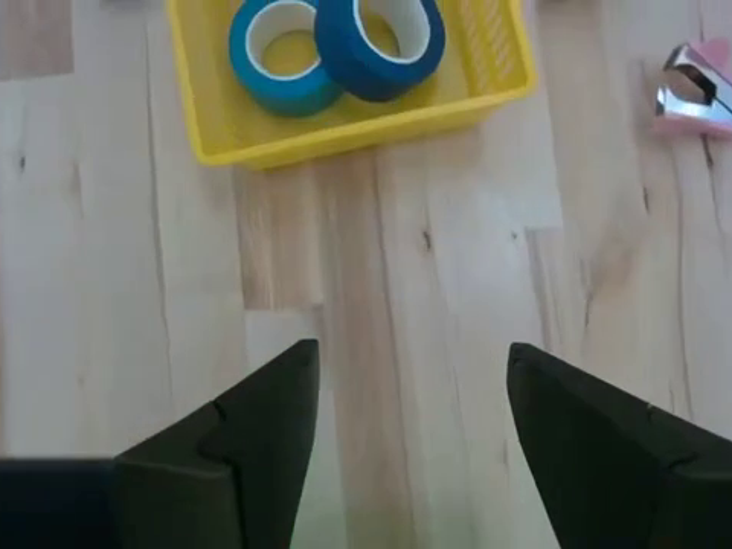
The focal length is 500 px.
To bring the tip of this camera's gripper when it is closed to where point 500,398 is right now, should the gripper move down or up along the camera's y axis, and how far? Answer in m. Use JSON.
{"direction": "down", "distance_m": 0.045}

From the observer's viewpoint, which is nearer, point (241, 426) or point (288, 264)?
point (241, 426)

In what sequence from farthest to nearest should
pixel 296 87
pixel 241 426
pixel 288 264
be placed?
pixel 288 264 > pixel 296 87 > pixel 241 426

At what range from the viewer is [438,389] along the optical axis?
0.840 feet

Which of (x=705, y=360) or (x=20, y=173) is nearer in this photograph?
(x=705, y=360)

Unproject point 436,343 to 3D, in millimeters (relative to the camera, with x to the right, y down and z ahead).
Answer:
(37, 36, 258)

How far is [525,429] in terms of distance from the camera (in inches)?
3.78

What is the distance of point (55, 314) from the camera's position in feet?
0.881

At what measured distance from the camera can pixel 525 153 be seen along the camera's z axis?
0.264 metres

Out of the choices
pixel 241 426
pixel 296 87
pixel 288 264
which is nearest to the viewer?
pixel 241 426

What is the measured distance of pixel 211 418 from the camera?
0.069m

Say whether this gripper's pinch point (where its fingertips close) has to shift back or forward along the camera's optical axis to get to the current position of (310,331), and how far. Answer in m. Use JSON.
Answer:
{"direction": "forward", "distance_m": 0.153}

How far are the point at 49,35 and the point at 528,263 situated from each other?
0.299 meters

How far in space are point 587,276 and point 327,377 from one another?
0.479 feet

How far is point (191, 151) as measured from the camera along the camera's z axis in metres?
0.272

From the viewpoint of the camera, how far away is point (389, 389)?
0.257m

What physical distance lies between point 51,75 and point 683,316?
37.0 cm

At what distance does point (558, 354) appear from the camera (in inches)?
10.00

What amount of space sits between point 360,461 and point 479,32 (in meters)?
0.226

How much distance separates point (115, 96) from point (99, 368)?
0.151 metres

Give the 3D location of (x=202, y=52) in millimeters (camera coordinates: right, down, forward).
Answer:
(-78, -106, 236)

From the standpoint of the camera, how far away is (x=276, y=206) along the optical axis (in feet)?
0.881

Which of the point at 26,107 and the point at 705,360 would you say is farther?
the point at 26,107

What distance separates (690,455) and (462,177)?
218mm

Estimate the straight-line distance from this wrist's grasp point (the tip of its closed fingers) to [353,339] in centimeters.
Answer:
15.3

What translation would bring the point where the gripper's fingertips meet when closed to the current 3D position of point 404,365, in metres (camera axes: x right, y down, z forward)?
(0.009, 0.028, 0.149)

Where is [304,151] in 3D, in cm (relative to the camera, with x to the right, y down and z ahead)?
(-3.0, -5.9, 23.8)
